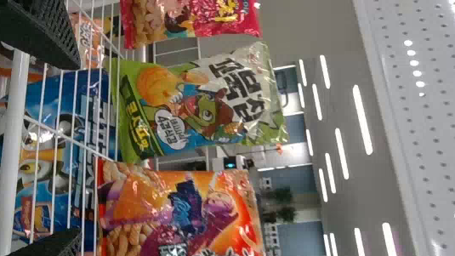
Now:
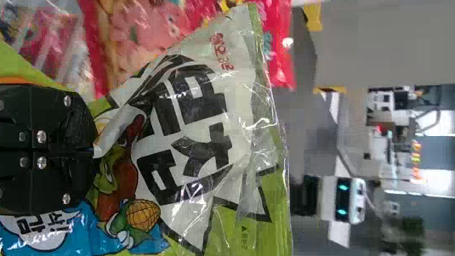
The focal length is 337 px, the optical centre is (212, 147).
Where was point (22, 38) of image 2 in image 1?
out of view
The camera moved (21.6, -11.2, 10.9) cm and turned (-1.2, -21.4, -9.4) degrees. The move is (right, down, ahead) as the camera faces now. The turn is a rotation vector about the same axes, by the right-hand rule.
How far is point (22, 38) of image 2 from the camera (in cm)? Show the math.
In image 1: out of view, so can't triangulate
Depth ≈ 42.7 cm
